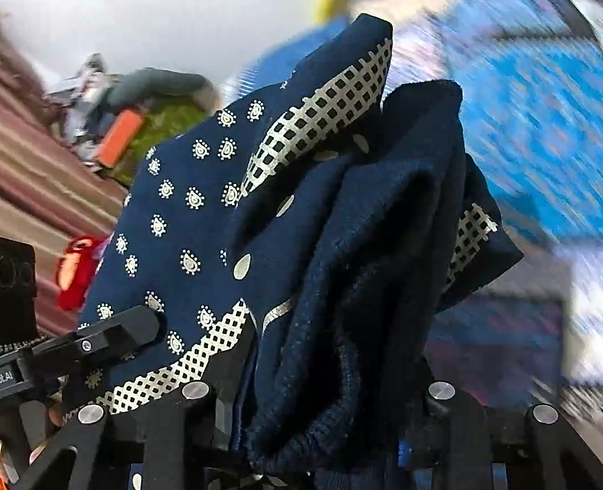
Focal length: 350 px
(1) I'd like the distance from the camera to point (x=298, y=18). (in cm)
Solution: Looks like 117.3 centimeters.
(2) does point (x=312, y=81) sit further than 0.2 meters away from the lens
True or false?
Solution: false
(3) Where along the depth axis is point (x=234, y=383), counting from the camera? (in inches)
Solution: 3.3 inches or so.
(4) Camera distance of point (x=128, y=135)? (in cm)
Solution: 135.8 centimeters from the camera.
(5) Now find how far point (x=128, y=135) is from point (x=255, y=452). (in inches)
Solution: About 62.2 inches.
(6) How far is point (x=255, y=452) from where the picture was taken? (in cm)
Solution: About 7.1 centimeters.
